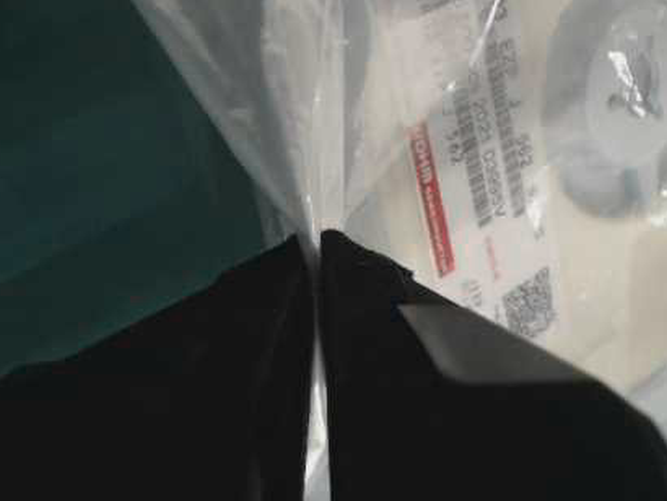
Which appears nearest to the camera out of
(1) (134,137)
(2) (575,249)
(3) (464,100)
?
(1) (134,137)

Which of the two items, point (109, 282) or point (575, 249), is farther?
point (575, 249)

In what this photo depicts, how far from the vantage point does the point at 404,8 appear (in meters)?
0.188

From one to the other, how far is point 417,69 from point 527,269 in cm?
5.4

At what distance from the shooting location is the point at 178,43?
17.5 centimetres

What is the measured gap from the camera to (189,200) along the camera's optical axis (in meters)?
0.174

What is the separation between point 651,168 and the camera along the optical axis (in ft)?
0.794

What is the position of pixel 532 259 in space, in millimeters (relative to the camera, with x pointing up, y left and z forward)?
(-2, -43, 221)

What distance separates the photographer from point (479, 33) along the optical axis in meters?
0.196

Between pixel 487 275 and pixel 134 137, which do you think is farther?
pixel 487 275

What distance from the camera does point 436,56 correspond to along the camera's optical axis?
0.193 metres

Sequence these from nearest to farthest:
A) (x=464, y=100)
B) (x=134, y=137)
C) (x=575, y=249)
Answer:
(x=134, y=137) → (x=464, y=100) → (x=575, y=249)

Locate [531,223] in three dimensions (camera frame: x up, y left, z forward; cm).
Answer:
(0.6, -4.2, 21.9)

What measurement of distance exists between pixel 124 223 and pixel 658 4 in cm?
13.2

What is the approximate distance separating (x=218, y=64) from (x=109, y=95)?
23 mm

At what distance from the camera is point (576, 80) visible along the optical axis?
0.713ft

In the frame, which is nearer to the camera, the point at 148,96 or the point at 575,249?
the point at 148,96

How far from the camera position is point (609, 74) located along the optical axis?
223mm

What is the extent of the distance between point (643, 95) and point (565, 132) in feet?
0.087

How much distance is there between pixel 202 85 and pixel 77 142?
1.07 inches

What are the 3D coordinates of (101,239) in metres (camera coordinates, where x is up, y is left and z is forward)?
(0.002, 0.037, 0.166)

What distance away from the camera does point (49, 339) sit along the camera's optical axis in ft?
0.540

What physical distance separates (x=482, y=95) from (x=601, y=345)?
3.06 inches
